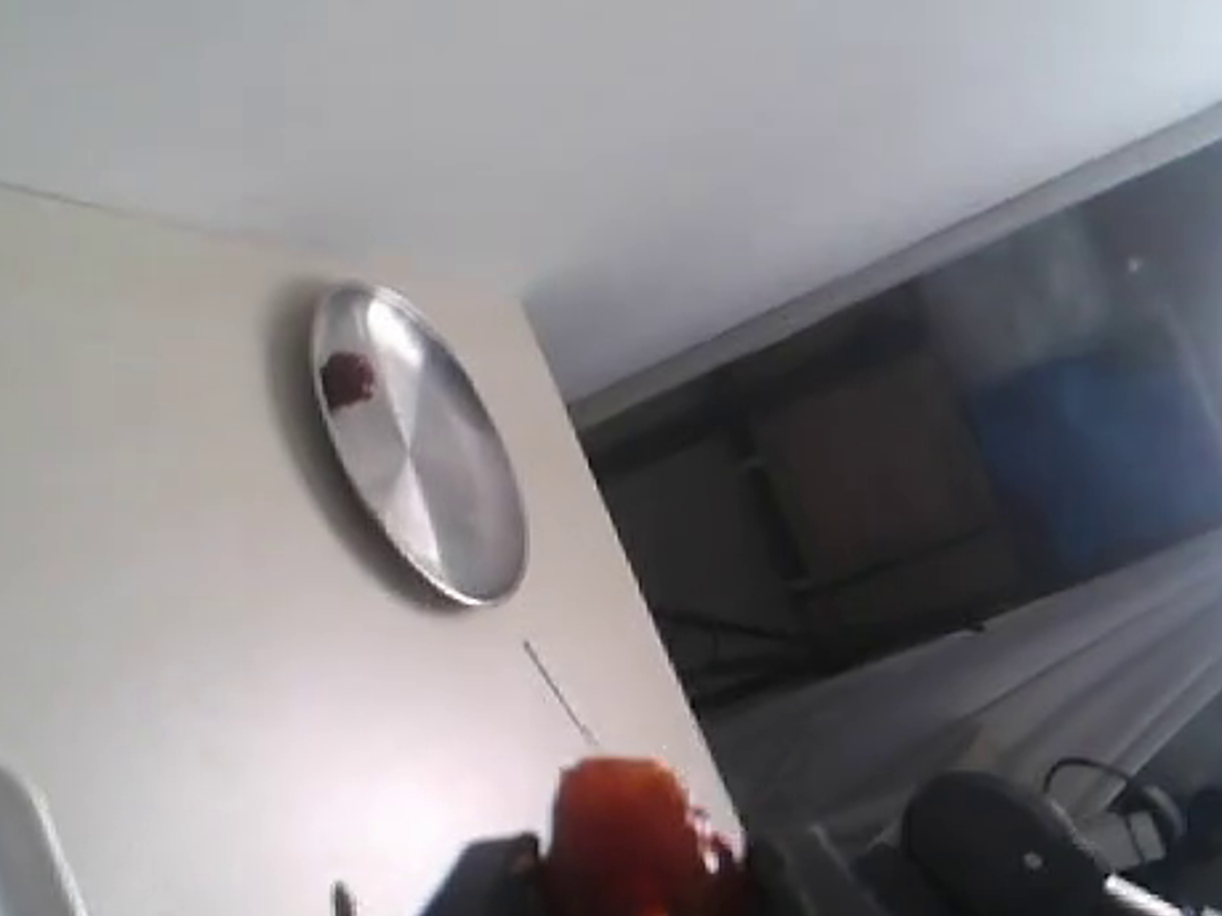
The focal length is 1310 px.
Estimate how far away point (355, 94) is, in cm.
58.5
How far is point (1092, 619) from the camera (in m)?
2.301
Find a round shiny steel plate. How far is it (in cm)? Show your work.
Position in the image: (427, 480)
Edges: (338, 287), (495, 601)
Apparent size = √((495 − 338)² + (601 − 287)²) = 351 px
Actual size ≈ 19.6 cm
Depth = focal length × actual size / apparent size = 1310 × 19.6 / 351 = 73.2 cm
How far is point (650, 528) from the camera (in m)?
3.108
